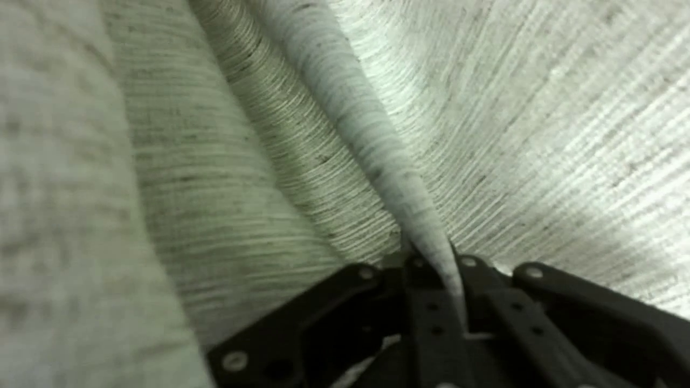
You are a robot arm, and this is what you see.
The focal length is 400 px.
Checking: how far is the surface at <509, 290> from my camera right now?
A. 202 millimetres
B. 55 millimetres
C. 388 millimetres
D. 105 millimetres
D.
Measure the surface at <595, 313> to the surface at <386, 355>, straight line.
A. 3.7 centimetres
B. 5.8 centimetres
B.
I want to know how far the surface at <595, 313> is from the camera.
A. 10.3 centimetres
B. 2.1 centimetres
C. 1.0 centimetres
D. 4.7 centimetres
A.
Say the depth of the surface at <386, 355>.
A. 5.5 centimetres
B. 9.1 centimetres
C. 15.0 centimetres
B.
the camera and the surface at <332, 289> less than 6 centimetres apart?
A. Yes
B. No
B.
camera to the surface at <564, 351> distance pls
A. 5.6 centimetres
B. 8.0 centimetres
B.
